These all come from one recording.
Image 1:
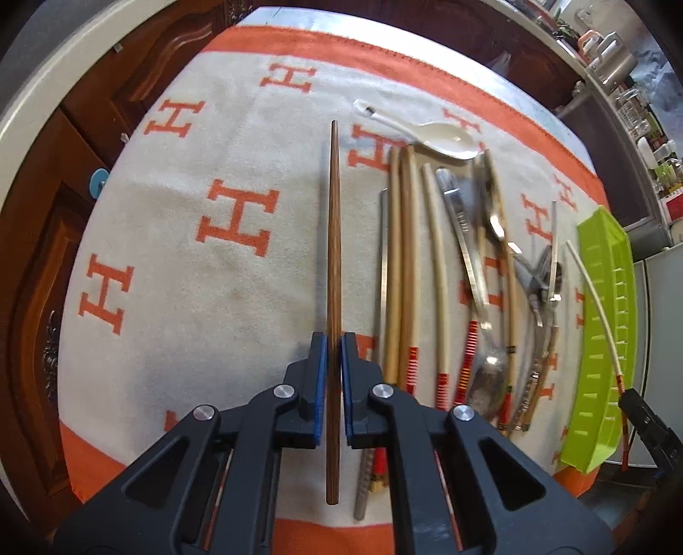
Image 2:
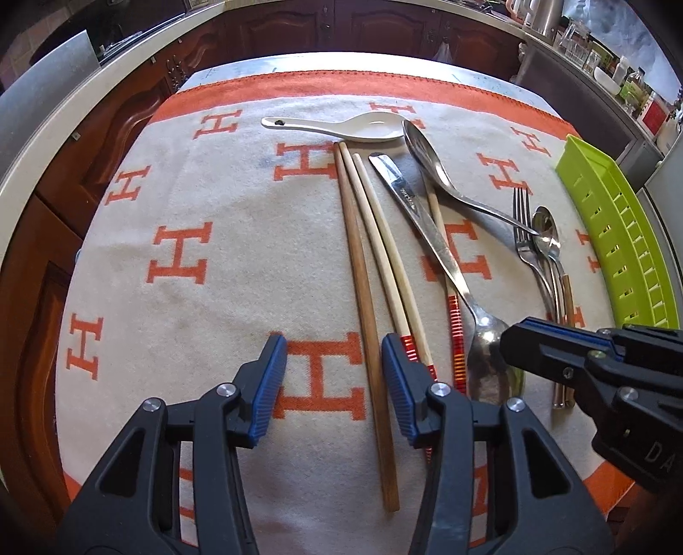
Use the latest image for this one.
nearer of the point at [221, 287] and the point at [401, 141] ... the point at [221, 287]
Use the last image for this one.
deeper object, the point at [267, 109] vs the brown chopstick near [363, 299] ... the point at [267, 109]
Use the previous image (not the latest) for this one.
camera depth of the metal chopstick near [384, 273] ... 0.158 metres
